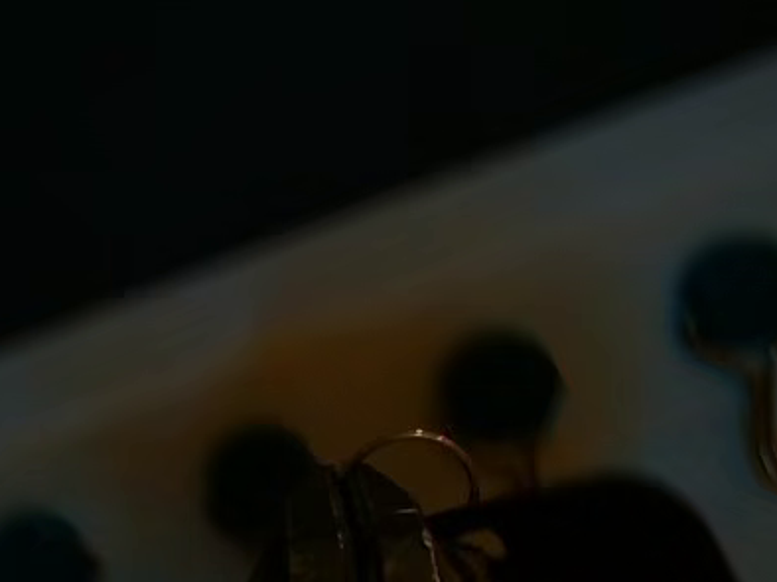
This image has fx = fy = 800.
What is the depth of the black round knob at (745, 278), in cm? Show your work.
True size ≈ 1.9 cm
Edges: (745, 233), (745, 352)
Size in the image = 352 - 233 = 119 px
Depth = focal length * true size / size in the image = 800 * 1.9 / 119 = 12.8 cm
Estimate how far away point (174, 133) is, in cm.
13.5
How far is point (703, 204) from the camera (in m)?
0.128
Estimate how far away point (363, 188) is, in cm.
13.3
